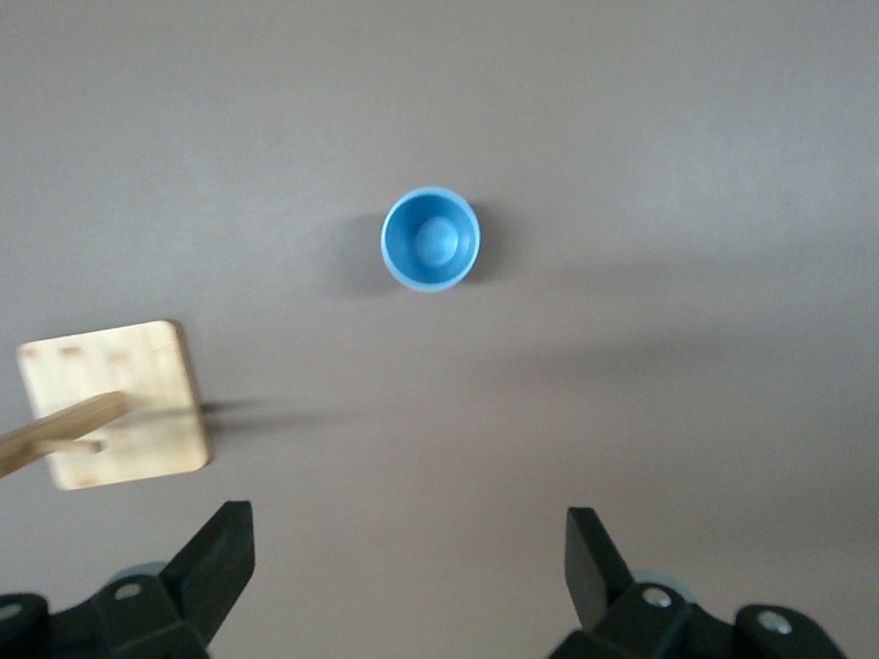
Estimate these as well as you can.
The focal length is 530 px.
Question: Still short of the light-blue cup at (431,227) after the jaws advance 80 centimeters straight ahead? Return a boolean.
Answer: false

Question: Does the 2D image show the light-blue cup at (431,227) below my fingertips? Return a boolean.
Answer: false

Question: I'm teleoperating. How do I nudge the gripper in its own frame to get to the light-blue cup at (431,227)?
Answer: 0.2 centimeters to the left, then 13.6 centimeters up, then 37.3 centimeters forward

